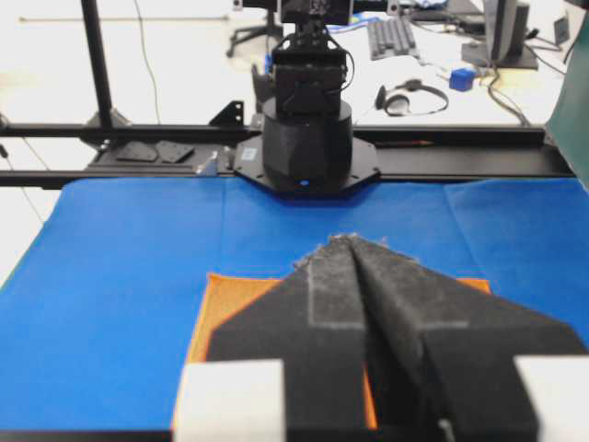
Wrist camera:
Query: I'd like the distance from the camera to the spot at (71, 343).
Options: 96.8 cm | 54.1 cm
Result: 54.1 cm
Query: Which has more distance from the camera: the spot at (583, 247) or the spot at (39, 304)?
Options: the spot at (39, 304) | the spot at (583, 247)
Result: the spot at (583, 247)
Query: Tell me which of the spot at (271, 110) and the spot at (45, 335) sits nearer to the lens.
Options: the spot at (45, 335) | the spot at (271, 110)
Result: the spot at (45, 335)
